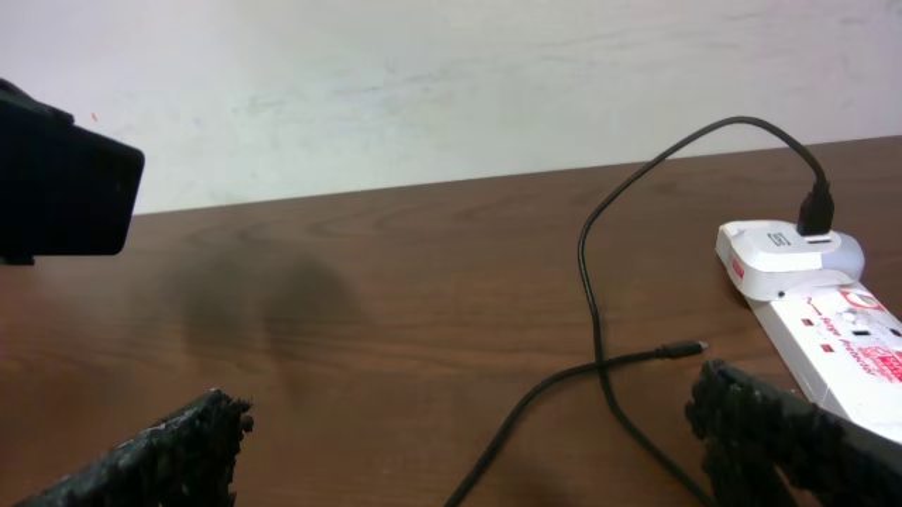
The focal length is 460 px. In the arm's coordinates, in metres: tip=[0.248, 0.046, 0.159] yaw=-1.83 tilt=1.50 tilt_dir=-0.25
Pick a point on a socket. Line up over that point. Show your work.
Socket: pixel (832, 304)
Where the gripper would land: below the image
Error right in the image ≈ 0.220 m
Error up in the image ≈ 0.166 m
Image right, in the arm's axes = (cos(yaw), sin(yaw)) = (cos(-1.83), sin(-1.83)) = (-0.256, -0.967)
Image up, in the arm's axes = (-sin(yaw), cos(yaw)) = (0.967, -0.256)
Move = error right × image right + error up × image up = 0.220 × (-0.256, -0.967) + 0.166 × (0.967, -0.256) = (0.104, -0.255) m
Goal = tip + move = (0.248, 0.046) + (0.104, -0.255) = (0.352, -0.209) m
Length of the move = √(0.104² + (-0.255)²) = 0.275 m
Lined up to begin with (within 0.02 m)? 0.275 ≥ 0.02, so no
